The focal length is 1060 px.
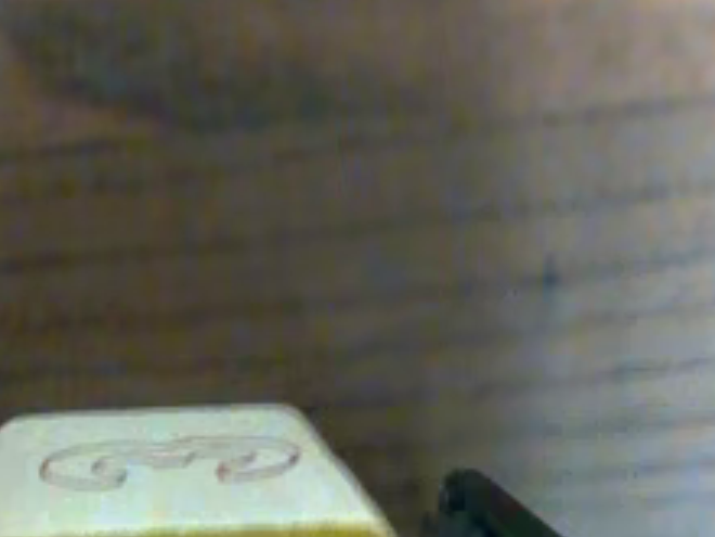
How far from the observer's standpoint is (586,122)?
0.106 metres

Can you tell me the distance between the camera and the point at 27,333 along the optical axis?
9.5 centimetres

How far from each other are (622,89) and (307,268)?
3.5 cm

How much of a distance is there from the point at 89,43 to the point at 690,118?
5.8 cm

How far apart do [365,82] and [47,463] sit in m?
0.045

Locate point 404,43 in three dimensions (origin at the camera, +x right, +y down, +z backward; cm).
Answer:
(0.4, -2.1, -10.1)

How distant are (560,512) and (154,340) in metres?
0.043

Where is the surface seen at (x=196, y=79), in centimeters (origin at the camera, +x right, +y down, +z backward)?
(-1.5, -1.7, -9.6)

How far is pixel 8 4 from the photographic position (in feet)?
0.297

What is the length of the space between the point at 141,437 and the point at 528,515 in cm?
3.1

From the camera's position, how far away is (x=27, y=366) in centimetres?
9.5

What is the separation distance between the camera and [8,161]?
0.303 feet

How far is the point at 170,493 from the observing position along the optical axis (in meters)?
0.077

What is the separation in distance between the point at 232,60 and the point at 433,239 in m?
0.025

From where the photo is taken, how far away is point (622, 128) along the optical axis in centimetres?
10.7

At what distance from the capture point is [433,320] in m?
0.104

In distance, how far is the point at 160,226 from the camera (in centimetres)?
9.7

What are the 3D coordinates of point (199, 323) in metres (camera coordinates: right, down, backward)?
(-0.015, 0.005, -0.099)
